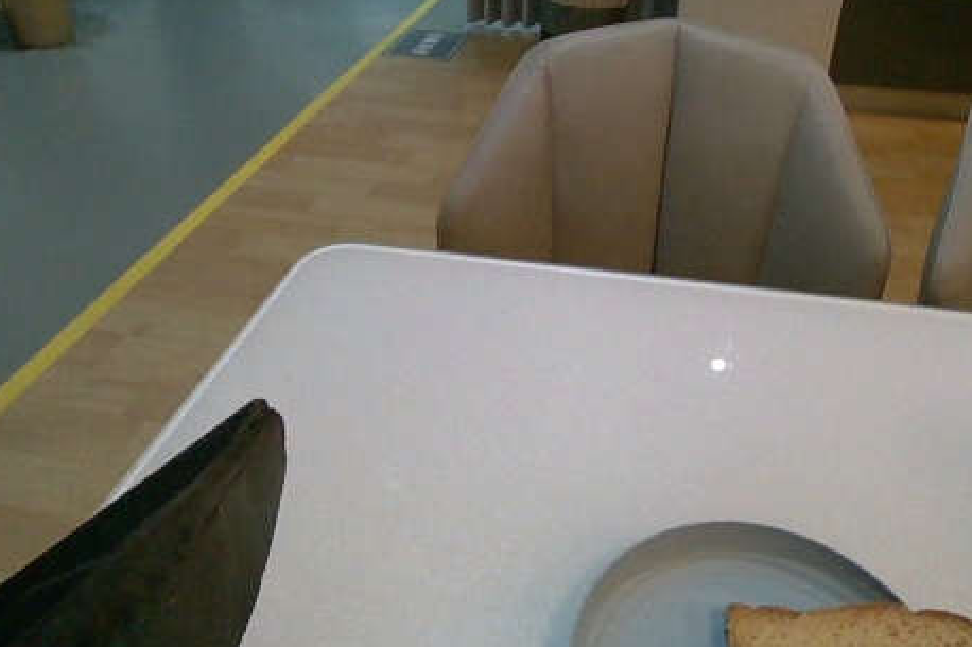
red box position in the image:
Not visible.
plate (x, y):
(x=661, y=631)
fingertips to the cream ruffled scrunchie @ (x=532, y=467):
Cream ruffled scrunchie not visible.
